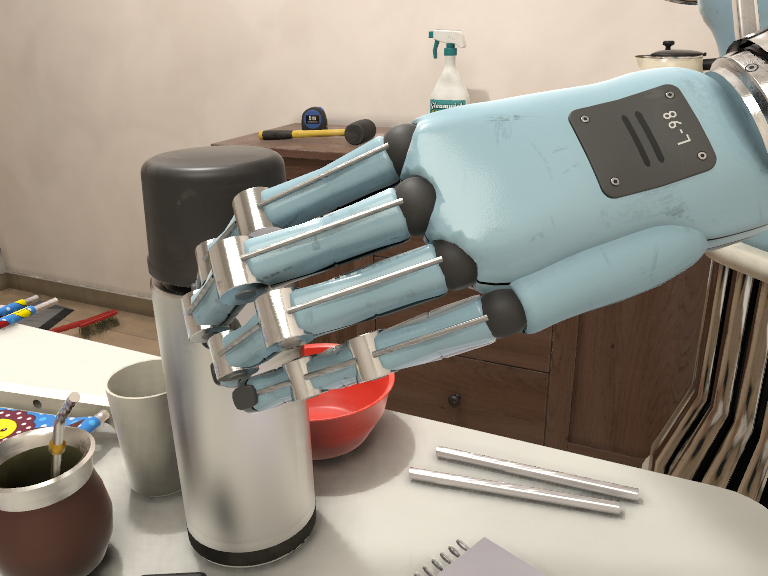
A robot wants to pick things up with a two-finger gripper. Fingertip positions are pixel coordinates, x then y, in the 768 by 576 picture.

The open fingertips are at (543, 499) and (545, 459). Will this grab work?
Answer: No

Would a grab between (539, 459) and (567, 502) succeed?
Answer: No

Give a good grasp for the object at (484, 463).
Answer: [[490, 479], [502, 457]]

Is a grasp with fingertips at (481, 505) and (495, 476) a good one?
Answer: Yes

